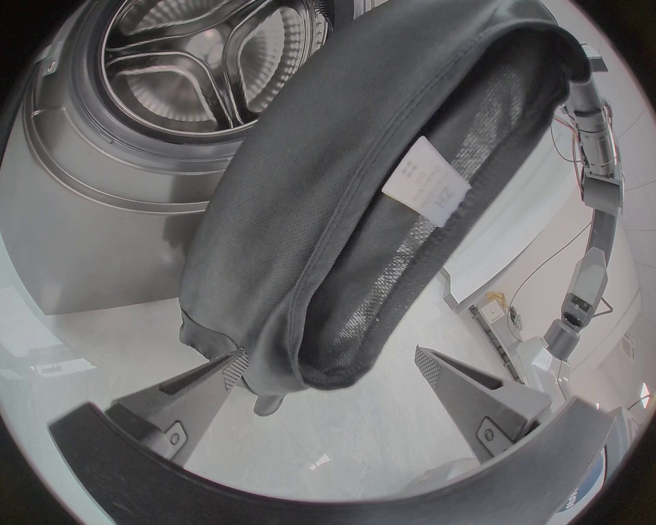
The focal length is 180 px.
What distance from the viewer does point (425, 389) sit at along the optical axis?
54.7 cm

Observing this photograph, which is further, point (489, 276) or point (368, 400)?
point (489, 276)

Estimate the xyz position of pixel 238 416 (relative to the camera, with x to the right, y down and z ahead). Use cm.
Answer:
(-16.2, 28.1, 23.7)

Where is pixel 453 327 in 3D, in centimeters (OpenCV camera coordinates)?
(99.6, 52.2, 117.7)

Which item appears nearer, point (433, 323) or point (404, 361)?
point (404, 361)

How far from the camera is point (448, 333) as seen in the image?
1.057m

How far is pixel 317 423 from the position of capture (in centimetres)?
30.2

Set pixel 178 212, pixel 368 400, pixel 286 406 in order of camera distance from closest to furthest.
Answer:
pixel 178 212, pixel 286 406, pixel 368 400

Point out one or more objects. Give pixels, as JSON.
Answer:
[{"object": "white label", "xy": [425, 181]}]

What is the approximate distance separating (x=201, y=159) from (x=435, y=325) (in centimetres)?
130.5

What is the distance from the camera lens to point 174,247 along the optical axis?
22.1cm

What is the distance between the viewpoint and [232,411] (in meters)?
0.238

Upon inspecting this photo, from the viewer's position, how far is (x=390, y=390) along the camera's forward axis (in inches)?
18.44

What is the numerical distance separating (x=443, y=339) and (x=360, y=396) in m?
0.836

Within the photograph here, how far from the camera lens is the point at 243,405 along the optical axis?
25.6cm

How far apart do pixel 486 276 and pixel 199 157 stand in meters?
2.033

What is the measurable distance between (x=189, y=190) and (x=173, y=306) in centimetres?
26.1

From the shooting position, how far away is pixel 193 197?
193 millimetres
